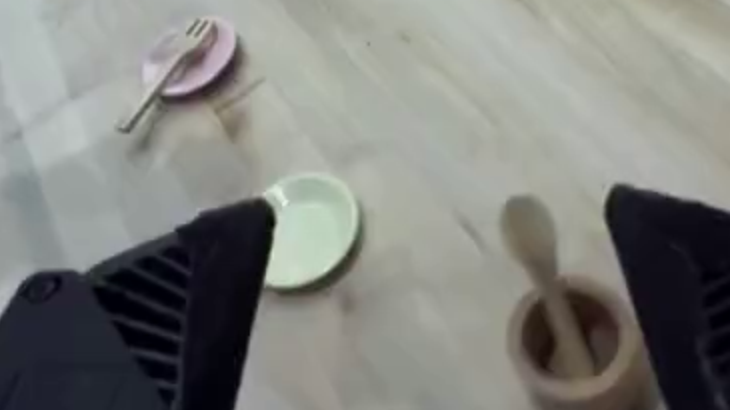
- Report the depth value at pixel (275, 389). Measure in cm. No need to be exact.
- 43cm.
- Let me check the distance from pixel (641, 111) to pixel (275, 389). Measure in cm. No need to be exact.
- 27cm.
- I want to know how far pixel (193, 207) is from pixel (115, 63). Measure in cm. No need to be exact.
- 18cm.
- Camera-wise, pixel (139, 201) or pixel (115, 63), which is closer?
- Pixel (139, 201).
